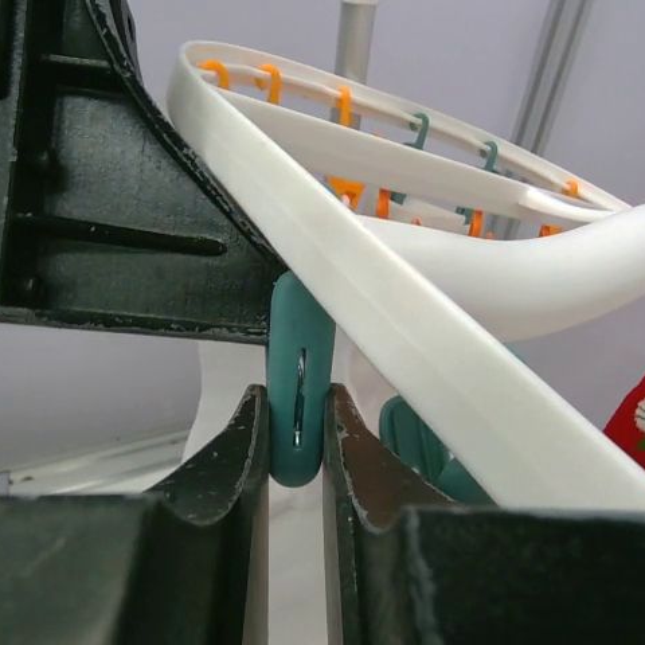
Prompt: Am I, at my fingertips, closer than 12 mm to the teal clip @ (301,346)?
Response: Nope

